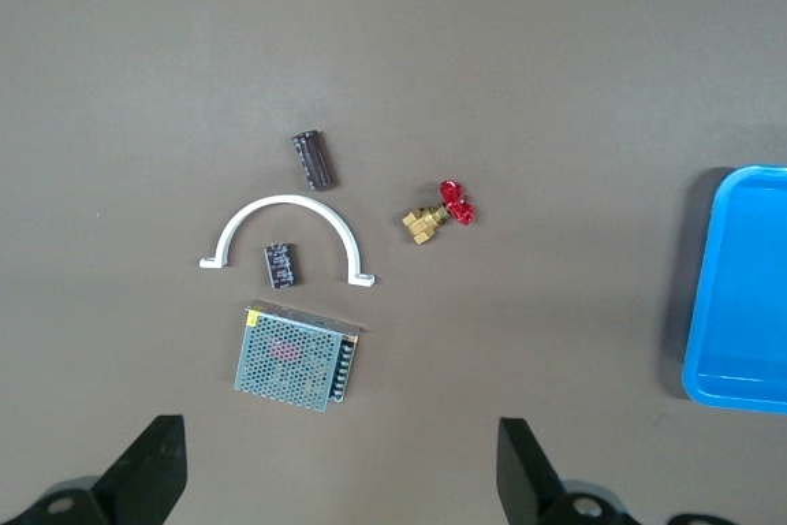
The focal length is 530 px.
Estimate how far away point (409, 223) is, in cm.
57.8
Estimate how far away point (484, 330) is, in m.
0.614
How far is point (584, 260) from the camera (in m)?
0.591
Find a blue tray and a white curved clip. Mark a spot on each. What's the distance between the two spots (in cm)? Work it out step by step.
Blue tray: at (748, 332), depth ≈ 58.7 cm
White curved clip: at (357, 278), depth ≈ 59.3 cm
Offset in the image plane ≈ 44.1 cm
Depth offset = 59.3 - 58.7 = 0.6 cm
Straight-line distance = √(offset in the image plane² + depth offset²) = √(44.1² + 0.6²) = 44.1 cm
